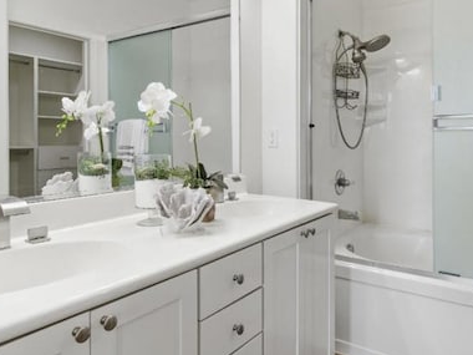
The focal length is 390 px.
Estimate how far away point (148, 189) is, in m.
1.389
